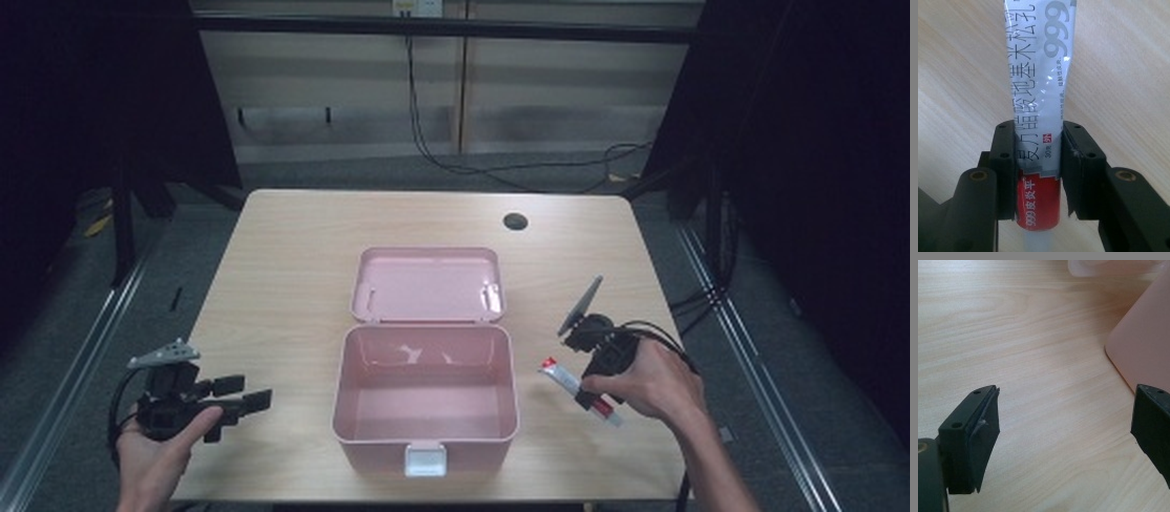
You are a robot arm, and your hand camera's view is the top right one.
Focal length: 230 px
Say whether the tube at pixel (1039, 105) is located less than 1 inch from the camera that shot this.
no
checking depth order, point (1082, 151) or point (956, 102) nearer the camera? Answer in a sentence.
Of point (956, 102) and point (1082, 151), the one nearer the lens is point (1082, 151).
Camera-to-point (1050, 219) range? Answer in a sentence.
In this image, the depth of point (1050, 219) is roughly 4.3 inches.
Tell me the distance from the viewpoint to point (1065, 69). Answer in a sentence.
The depth at point (1065, 69) is 3.3 inches.
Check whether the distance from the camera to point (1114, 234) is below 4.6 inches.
yes
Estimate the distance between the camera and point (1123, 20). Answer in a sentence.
Along the camera's viewing axis, point (1123, 20) is 5.6 inches out.
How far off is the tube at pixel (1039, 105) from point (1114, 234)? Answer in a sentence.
Point (1114, 234) and the tube at pixel (1039, 105) are 1.9 inches apart.
